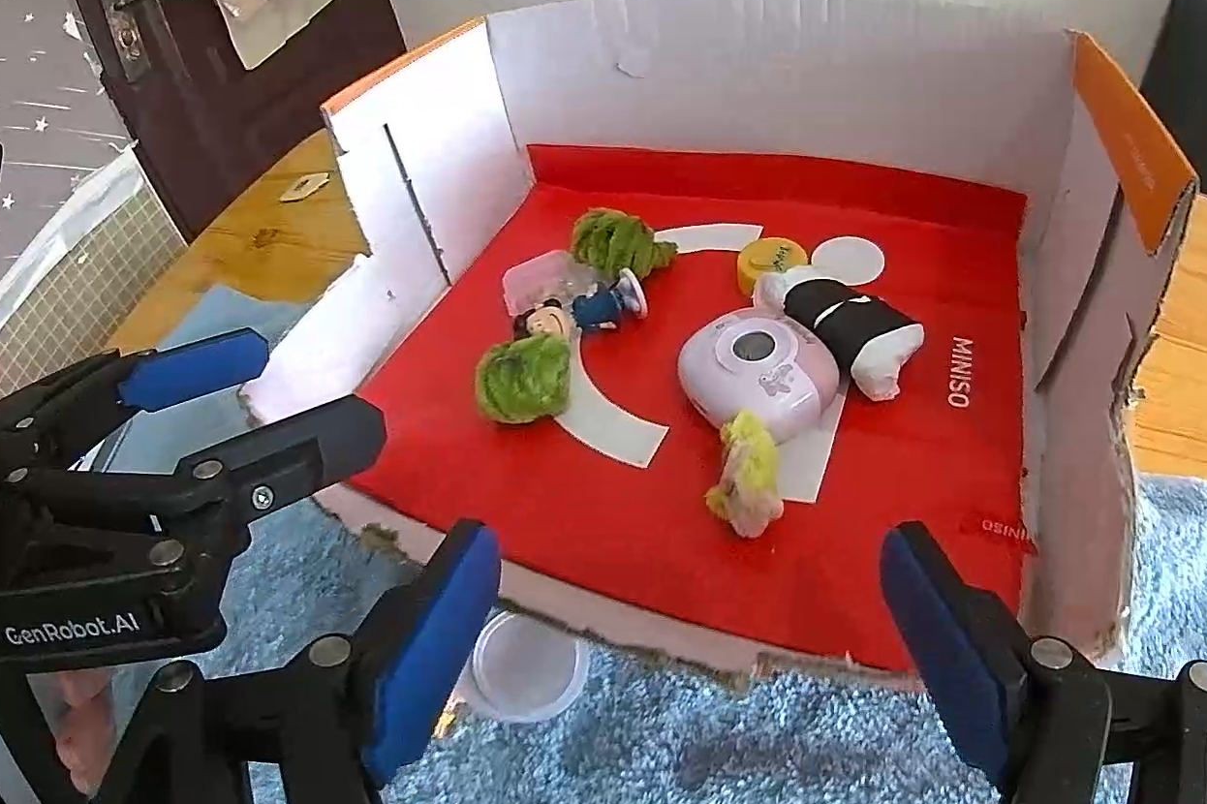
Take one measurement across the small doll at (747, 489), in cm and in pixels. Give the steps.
Physical size: about 3.3 cm
Edge pixels: (737, 535), (762, 421)
Size in pixels = sqrt((762 - 737)^2 + (535 - 421)^2) = 117 px
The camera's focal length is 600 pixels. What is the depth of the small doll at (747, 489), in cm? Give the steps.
Distance = focal length * physical size / size in pixels = 600 * 3.3 / 117 = 16.9 cm
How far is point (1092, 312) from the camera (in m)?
0.153
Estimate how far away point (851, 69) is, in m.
0.219
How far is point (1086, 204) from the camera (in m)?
0.164
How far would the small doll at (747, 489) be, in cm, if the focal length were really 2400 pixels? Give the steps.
Distance = focal length * physical size / size in pixels = 2400 * 3.3 / 117 = 67.7 cm
